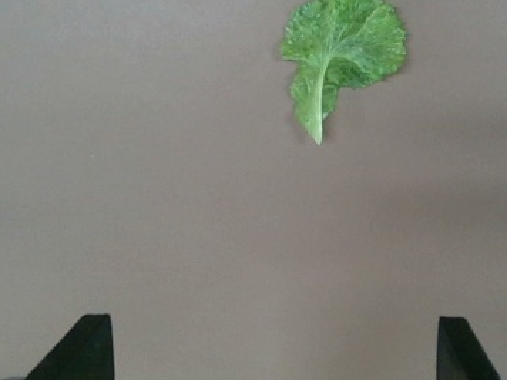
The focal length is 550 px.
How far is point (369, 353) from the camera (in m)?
0.662
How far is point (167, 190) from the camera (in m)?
0.637
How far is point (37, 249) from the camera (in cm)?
65.5
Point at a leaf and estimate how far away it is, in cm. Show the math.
Pixel: (343, 40)
Endpoints: (291, 92), (385, 3)
Size in the image = √((385 - 291)² + (92 - 3)²) = 129 px
Actual size ≈ 13.8 cm
Depth = focal length × actual size / size in the image = 550 × 13.8 / 129 = 58.8 cm
